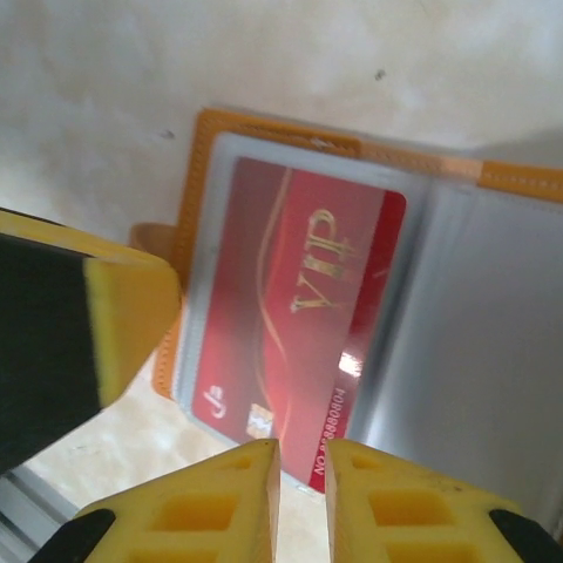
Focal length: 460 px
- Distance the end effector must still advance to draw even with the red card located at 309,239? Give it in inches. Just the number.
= 1.9
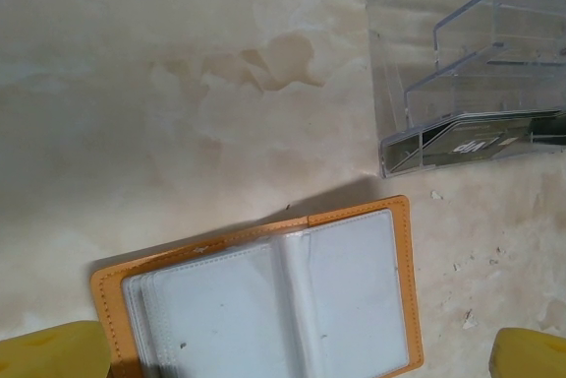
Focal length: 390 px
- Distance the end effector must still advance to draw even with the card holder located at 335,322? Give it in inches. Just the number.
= 3.4
